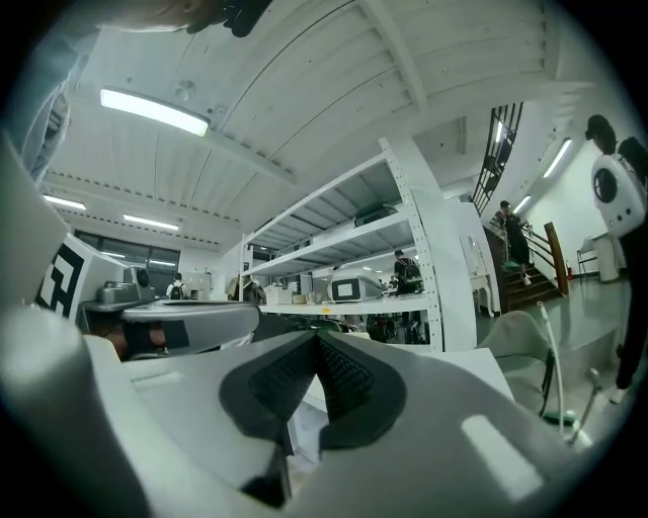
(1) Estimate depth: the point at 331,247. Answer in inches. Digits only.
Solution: 44
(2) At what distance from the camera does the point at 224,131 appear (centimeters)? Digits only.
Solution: 124
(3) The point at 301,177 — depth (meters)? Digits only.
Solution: 2.12
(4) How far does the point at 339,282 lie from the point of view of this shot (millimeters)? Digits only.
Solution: 1061
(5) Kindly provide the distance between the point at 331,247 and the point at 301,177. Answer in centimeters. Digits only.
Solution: 154
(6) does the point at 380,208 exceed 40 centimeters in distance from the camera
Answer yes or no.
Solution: yes
